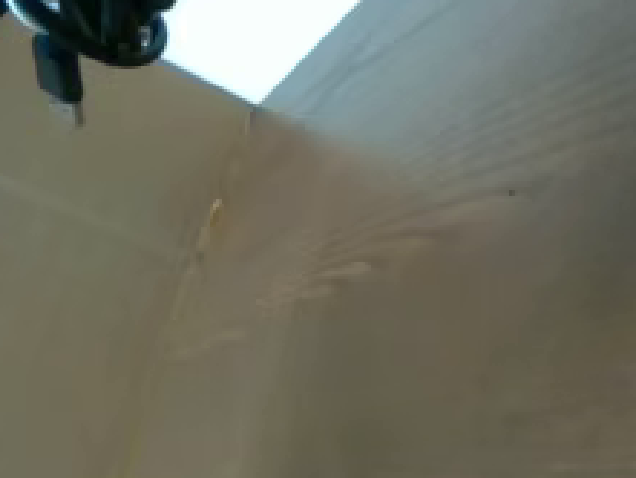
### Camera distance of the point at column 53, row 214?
That's 41.0 inches.

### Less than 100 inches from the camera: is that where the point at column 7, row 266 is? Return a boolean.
True

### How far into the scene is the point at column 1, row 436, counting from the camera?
The camera is 38.4 inches from the point at column 1, row 436.

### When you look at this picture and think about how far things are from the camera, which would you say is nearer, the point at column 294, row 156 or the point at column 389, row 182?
The nearer one is the point at column 389, row 182.

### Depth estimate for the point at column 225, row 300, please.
About 36.2 inches from the camera.

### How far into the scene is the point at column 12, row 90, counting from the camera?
41.4 inches from the camera.

